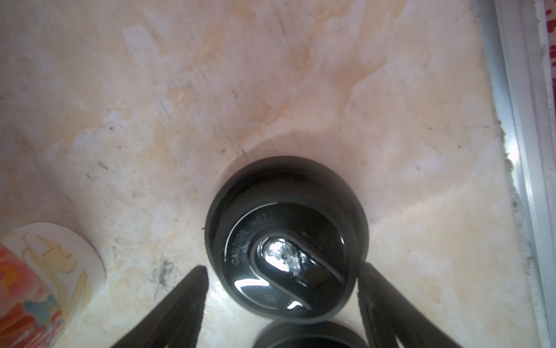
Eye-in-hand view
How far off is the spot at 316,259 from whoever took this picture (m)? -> 0.092 metres
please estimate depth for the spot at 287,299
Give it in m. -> 0.101 metres
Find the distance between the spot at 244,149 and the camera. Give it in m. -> 0.105 metres
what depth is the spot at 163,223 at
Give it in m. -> 0.118 metres
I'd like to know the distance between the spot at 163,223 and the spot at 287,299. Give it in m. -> 0.083 metres
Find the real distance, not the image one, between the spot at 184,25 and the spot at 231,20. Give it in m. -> 0.022 metres
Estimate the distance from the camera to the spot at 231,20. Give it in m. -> 0.089 metres
